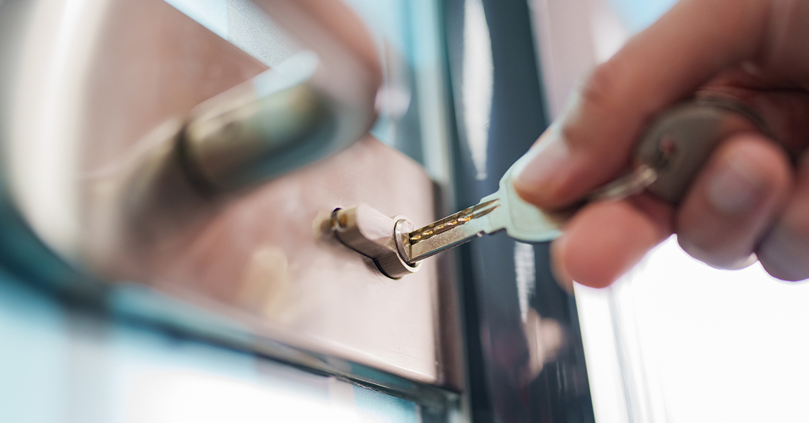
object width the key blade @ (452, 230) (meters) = 0.007
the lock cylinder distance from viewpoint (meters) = 0.163
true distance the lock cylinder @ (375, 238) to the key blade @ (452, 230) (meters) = 0.018
